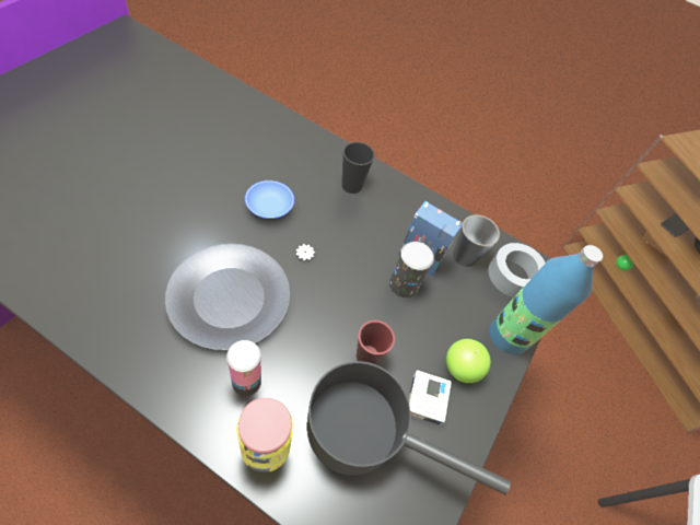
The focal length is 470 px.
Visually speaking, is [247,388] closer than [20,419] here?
Yes

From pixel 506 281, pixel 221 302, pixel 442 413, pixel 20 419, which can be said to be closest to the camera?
pixel 442 413

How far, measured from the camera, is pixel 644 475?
66.89 inches

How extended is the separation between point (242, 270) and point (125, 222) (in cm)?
27.9

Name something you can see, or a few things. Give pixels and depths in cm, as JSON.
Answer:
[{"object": "bottle", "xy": [545, 301], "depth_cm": 81.2}, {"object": "cup", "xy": [374, 341], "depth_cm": 92.0}]

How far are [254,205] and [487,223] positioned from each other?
52.5 cm

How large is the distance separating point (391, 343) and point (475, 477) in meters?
0.254

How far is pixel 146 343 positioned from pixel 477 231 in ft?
2.386

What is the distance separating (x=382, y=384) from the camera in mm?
857

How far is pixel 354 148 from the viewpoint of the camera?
3.623 feet

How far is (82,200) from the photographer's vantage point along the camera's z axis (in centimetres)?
103.1

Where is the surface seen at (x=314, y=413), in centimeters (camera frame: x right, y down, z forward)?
(-6.4, 27.2, 85.0)

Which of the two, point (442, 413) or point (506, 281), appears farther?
point (506, 281)

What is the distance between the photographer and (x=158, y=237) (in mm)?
1007

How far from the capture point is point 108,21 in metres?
1.377

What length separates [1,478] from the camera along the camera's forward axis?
1.415m

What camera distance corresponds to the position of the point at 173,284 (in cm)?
93.3

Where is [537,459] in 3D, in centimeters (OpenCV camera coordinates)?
(66.3, 69.8, 167.4)
